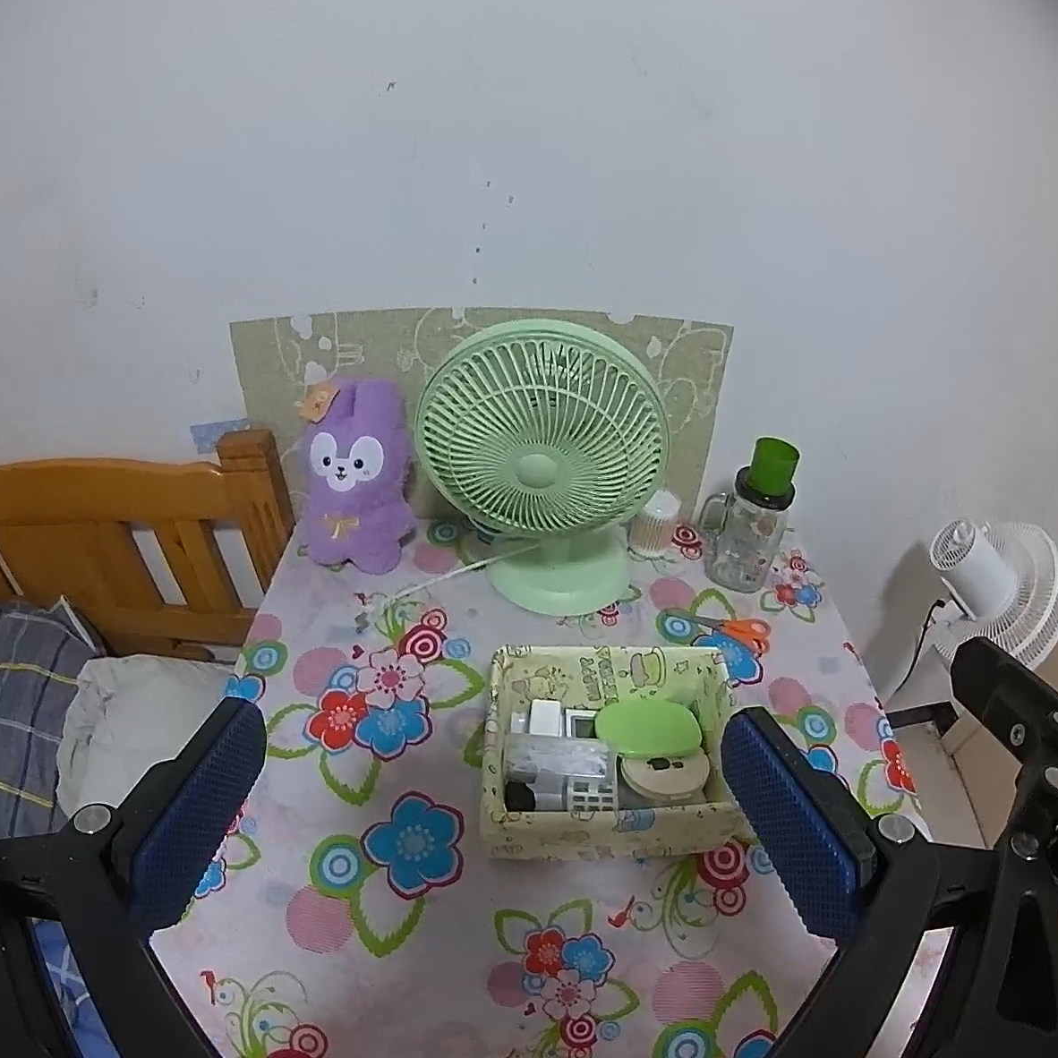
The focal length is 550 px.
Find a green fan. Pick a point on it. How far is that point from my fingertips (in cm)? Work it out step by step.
Where the fingertips would meet: at (489, 688), depth ~ 13.1 cm
Green fan: at (540, 426), depth ~ 41.0 cm
Forward = object depth - fingertip depth = 41.0 - 13.1 = 27.9 cm
Right of the fingertips ~ 3.8 cm
Down from the fingertips ~ -12.5 cm
Distance = sqrt(forward**2 + right**2 + down**2) = sqrt(27.9**2 + 3.8**2 + (-12.5)**2) = 30.8 cm
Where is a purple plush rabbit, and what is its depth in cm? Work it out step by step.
Location: (361, 450)
Opposite edges: (358, 380), (358, 567)
Size in the image = 567 - 380 = 187 px
True size ~ 21.9 cm
Depth = focal length * true size / size in the image = 550 * 21.9 / 187 = 64.4 cm
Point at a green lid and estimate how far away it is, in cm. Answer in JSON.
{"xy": [774, 458], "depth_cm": 51.9}
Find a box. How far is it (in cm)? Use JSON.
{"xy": [580, 677], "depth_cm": 45.3}
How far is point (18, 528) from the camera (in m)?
0.71
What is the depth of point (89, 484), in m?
0.66
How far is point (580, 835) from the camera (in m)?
0.33
